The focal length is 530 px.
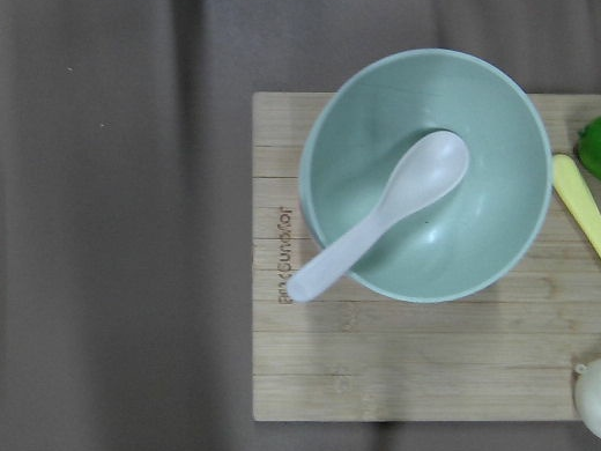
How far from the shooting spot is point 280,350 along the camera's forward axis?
0.38 m

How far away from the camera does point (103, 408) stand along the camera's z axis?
38.7cm

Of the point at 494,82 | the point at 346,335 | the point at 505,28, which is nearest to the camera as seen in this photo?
the point at 494,82

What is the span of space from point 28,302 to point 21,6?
225 millimetres

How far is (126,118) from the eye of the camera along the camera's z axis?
40.1 centimetres

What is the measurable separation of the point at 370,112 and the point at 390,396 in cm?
20.3

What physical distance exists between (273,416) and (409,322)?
0.392 ft

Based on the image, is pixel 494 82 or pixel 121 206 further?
pixel 121 206

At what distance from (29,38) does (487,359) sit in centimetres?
41.7

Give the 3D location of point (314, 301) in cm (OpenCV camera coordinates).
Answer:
(1.0, 5.5, 38.7)

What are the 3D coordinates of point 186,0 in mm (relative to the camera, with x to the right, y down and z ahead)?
(-87, -172, 409)

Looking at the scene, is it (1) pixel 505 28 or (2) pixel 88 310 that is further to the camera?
(1) pixel 505 28

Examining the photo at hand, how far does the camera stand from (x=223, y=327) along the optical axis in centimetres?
39.5

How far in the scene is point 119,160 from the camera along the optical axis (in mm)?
399

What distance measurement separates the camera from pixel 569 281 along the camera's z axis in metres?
0.40

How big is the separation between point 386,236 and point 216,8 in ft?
0.73

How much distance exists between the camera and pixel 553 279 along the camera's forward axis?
0.40 m

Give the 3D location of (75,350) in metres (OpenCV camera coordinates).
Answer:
(-0.166, 0.092, 0.389)

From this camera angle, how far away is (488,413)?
388 millimetres

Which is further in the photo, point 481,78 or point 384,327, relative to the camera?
point 384,327

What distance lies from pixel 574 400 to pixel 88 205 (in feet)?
1.26

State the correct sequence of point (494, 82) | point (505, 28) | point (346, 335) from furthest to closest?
1. point (505, 28)
2. point (346, 335)
3. point (494, 82)

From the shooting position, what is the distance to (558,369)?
391 mm
